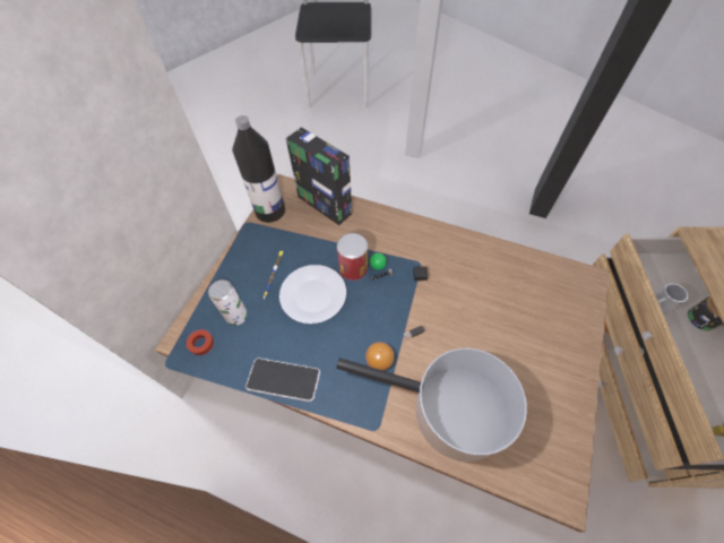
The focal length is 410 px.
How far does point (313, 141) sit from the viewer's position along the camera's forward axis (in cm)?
100.6

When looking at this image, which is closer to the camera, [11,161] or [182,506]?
[11,161]

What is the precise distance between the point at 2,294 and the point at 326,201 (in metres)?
1.89

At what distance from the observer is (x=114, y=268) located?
1.14 m

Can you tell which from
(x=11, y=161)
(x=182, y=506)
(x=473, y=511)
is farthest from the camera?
(x=473, y=511)

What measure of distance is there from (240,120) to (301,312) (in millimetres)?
463

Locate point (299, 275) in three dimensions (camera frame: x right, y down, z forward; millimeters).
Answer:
(-161, 10, 1041)

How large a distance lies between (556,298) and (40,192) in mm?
1212

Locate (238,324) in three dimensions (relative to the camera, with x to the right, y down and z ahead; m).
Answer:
(-0.297, 0.126, 0.976)

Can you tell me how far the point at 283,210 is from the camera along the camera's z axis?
3.789 ft

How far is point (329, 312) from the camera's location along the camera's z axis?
0.98 m

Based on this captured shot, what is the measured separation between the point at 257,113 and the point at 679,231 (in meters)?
2.37

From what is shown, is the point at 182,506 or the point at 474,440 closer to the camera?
the point at 474,440

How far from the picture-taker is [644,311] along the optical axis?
127.5 centimetres

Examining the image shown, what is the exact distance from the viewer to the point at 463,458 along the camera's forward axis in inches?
30.83

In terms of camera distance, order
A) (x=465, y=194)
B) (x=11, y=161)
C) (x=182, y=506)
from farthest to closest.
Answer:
(x=465, y=194)
(x=182, y=506)
(x=11, y=161)

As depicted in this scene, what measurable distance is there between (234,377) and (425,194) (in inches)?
65.22

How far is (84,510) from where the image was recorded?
533 mm

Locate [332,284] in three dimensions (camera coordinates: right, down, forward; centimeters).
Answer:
(-7.6, 3.3, 103.2)

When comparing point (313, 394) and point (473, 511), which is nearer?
point (313, 394)

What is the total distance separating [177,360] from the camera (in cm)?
93.9

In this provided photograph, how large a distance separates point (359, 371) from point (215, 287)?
1.200 feet

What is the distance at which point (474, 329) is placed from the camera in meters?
0.97
